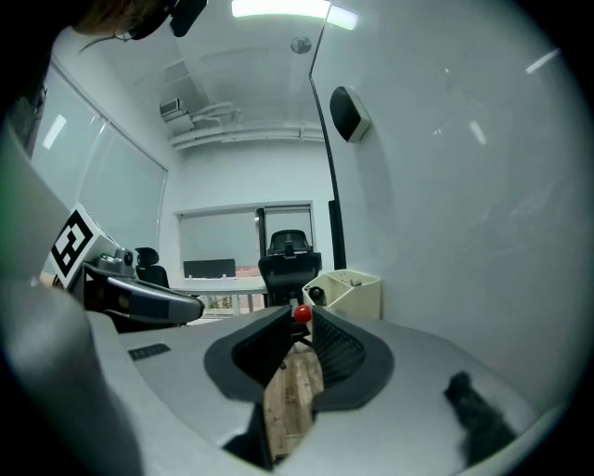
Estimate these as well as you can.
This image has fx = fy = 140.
Question: Can you estimate how far the surface at x=221, y=136 is from the red knob seen at x=302, y=314, in m? Reply in plain English.
Answer: Roughly 2.54 meters in a straight line.

